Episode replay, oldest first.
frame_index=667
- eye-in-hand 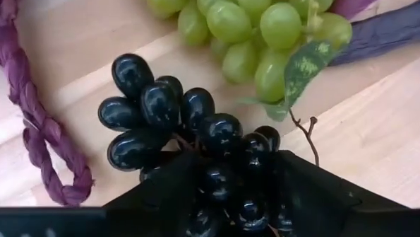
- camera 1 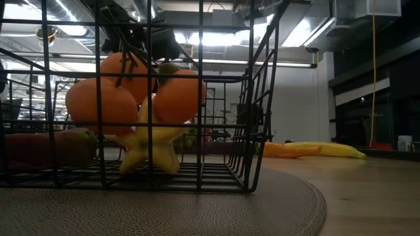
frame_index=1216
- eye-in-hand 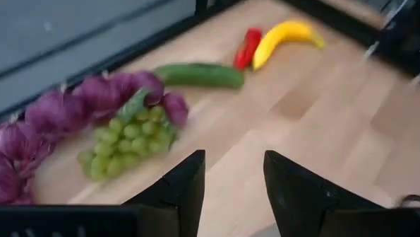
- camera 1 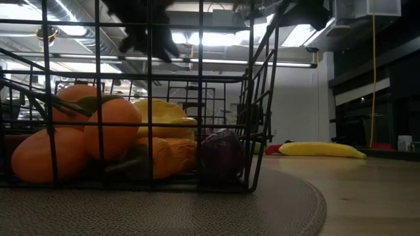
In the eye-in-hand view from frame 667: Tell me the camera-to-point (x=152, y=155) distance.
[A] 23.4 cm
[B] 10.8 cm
B
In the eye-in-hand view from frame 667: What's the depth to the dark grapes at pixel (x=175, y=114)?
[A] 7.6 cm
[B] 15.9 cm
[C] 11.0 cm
C
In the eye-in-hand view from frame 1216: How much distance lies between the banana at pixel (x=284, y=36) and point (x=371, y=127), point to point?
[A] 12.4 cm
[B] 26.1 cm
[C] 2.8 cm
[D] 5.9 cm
B
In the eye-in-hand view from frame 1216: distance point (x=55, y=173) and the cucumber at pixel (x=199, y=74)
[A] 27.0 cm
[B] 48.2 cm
A
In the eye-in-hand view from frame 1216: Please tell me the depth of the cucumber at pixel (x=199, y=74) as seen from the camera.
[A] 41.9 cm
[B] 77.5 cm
A
